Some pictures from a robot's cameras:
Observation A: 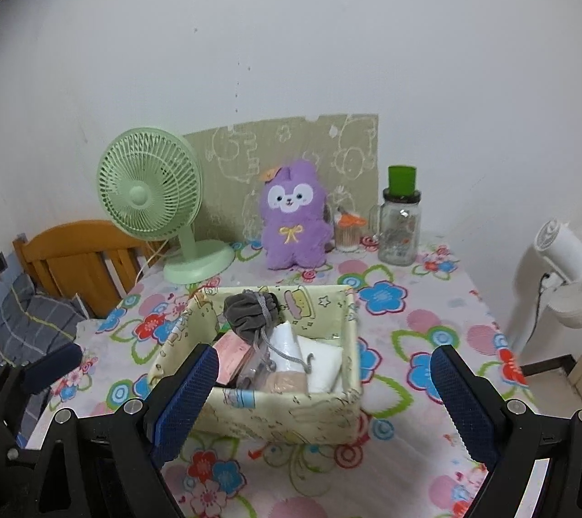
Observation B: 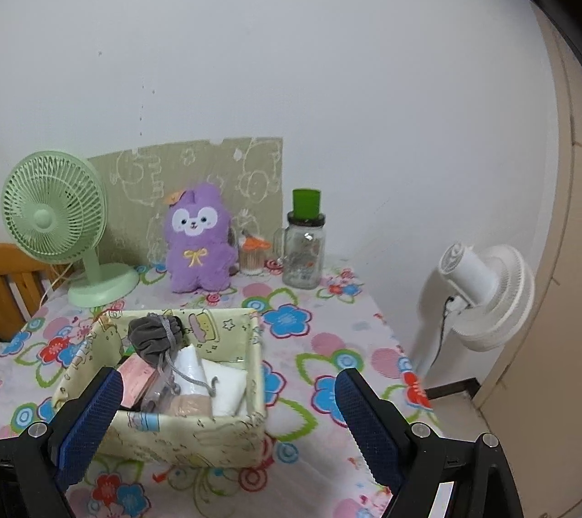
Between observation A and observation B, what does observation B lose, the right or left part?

Left

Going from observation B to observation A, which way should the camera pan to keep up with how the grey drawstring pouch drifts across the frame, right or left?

Right

